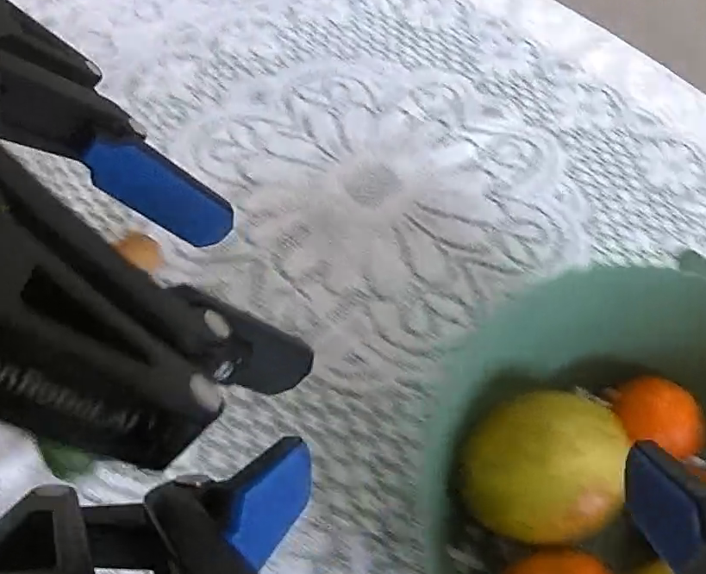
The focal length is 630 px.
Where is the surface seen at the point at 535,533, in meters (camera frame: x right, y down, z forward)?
(0.068, 0.095, 0.229)

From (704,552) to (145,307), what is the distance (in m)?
0.104

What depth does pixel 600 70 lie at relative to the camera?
46.5 centimetres

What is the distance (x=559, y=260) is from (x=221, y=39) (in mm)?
301

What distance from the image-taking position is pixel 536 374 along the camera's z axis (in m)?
0.277

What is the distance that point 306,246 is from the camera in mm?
354

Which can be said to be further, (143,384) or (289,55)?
(289,55)

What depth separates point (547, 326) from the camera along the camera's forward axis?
0.849 feet

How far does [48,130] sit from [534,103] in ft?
1.172

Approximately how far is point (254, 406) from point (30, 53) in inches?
7.61

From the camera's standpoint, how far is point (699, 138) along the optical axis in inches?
16.80

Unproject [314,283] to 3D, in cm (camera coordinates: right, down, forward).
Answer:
(-2.1, -0.2, 34.1)

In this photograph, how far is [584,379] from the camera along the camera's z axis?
0.289 metres

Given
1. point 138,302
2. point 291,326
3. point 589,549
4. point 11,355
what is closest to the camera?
point 11,355

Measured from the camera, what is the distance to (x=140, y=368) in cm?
10.5

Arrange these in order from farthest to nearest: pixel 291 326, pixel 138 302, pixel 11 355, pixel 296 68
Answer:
1. pixel 296 68
2. pixel 291 326
3. pixel 138 302
4. pixel 11 355

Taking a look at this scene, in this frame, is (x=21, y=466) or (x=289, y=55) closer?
(x=21, y=466)

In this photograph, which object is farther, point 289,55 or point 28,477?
point 289,55

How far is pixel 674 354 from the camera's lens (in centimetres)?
26.8

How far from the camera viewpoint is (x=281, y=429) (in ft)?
0.965

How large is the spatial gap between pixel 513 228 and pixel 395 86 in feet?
0.468

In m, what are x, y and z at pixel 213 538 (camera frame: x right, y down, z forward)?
(-0.019, 0.033, 0.080)

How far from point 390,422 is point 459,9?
0.367 metres
